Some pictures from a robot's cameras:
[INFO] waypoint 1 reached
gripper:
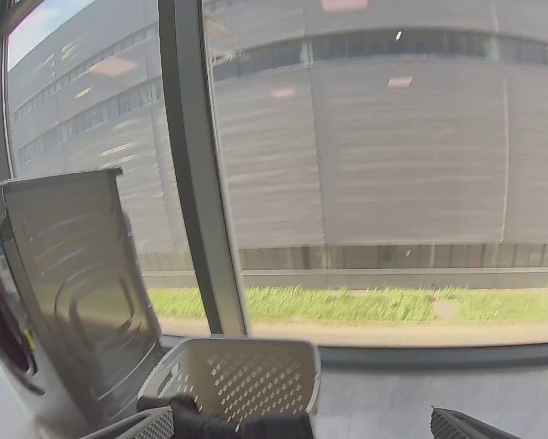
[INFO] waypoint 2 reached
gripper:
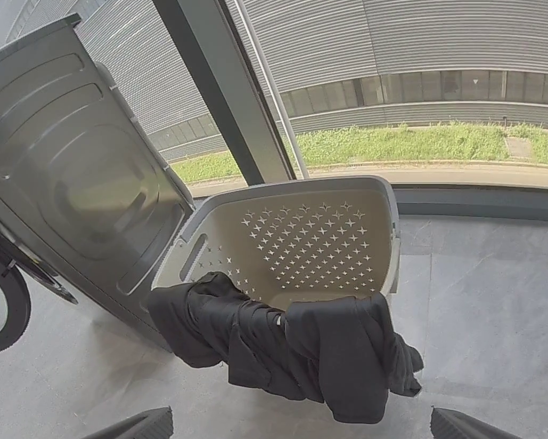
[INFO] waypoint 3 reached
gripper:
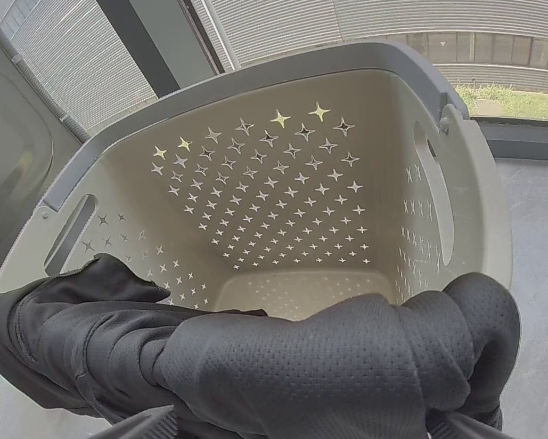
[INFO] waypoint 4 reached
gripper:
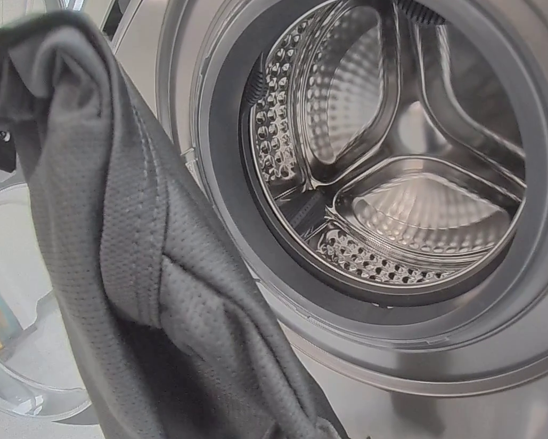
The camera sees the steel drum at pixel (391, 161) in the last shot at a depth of 46.5 cm.
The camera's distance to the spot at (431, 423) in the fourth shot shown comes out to 23.5 cm.
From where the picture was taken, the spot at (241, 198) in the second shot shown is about 57.0 cm away.
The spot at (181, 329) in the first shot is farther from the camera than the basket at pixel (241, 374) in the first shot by 56.3 cm.
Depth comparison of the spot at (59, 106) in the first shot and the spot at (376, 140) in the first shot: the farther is the spot at (59, 106) in the first shot.
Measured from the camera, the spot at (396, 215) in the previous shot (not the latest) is 30.6 cm away.
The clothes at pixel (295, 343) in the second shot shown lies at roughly 33.2 cm from the camera.
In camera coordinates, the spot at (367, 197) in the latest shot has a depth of 53.6 cm.
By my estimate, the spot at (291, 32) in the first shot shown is 82.5 cm from the camera.
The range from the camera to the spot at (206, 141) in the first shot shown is 96.1 cm.
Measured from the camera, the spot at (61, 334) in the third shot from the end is 107.4 cm away.
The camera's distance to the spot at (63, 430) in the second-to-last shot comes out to 45.7 cm.
